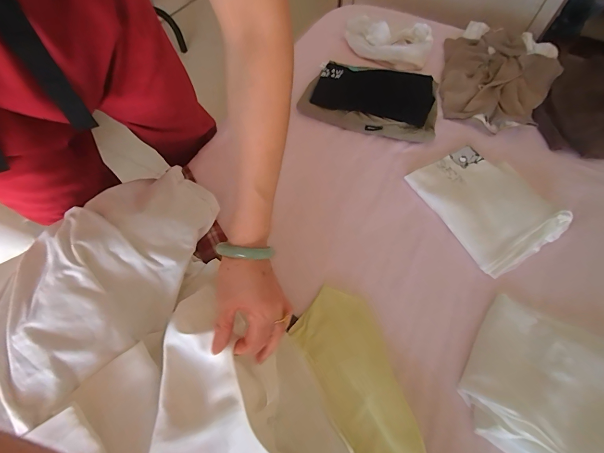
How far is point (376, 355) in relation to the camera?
1.410 feet

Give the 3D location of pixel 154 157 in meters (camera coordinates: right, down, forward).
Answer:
(-0.579, -0.272, 1.194)

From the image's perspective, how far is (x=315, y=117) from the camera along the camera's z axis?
671 millimetres

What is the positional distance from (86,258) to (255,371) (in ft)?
0.832

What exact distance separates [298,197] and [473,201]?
0.327 metres

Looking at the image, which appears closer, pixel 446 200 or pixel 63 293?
pixel 63 293

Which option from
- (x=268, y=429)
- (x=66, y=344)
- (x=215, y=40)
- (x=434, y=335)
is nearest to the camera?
(x=66, y=344)

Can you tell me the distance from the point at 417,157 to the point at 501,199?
0.174m

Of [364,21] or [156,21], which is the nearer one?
[156,21]

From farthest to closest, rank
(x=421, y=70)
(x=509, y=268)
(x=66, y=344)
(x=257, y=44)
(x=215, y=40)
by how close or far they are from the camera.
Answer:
(x=215, y=40)
(x=421, y=70)
(x=509, y=268)
(x=66, y=344)
(x=257, y=44)

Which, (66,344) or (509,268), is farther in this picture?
(509,268)

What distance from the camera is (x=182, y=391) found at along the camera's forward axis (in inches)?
13.65

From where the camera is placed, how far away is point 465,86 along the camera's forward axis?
69.6 centimetres

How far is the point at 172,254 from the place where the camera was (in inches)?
17.29

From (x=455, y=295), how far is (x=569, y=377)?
0.564ft

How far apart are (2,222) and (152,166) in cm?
49.1

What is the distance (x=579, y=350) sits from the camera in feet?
1.430

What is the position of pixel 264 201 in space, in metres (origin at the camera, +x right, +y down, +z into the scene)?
(-0.041, -0.027, 0.332)

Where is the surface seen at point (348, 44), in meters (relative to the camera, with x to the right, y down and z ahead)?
(0.122, -0.472, 0.791)

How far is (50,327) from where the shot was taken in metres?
0.349

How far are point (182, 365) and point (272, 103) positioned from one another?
315 mm

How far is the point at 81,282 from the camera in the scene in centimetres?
37.1

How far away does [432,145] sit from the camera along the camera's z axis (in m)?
0.641
